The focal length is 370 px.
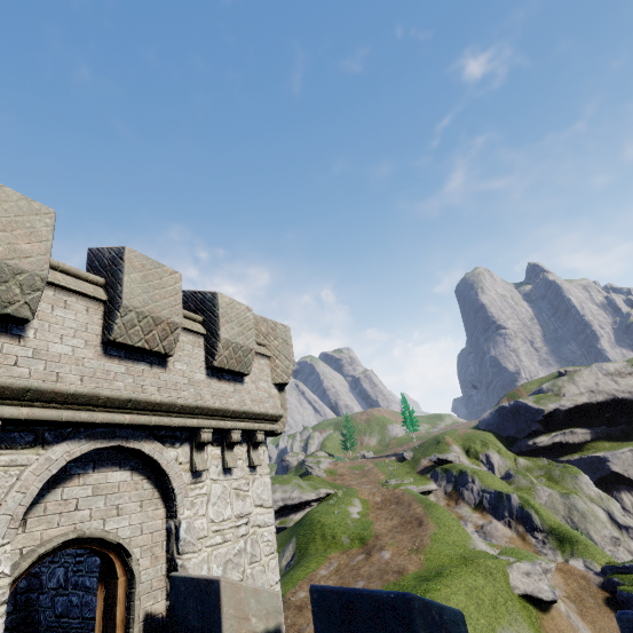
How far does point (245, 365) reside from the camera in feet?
29.5

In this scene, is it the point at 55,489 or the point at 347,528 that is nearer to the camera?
the point at 55,489

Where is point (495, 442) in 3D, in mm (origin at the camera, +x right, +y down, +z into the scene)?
(30263, 21755, 64042)

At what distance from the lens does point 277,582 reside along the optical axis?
881 cm

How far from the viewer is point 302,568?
3469 centimetres

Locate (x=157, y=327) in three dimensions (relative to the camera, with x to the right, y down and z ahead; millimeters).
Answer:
(-3008, 235, 6707)

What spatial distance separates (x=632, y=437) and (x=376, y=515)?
154 feet

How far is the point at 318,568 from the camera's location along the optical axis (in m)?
34.4

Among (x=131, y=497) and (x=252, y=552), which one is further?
(x=252, y=552)

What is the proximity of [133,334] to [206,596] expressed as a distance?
4297 mm

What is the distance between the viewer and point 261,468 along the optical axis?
31.5 ft

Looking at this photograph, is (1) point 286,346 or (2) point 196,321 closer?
(2) point 196,321

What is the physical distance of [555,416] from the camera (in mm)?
61719

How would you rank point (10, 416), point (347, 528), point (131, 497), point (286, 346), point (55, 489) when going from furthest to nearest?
point (347, 528) → point (286, 346) → point (131, 497) → point (55, 489) → point (10, 416)

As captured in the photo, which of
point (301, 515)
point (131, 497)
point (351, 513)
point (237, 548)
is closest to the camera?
point (131, 497)

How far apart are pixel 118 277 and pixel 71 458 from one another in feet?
9.99

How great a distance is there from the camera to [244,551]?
26.7ft

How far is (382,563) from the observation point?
3220cm

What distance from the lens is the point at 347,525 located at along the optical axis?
40.8m

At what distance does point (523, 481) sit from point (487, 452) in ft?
29.3

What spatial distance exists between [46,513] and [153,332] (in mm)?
3219

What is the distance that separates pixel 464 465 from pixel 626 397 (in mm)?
29580

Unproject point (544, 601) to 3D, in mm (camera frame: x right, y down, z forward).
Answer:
(16304, 20638, 26928)
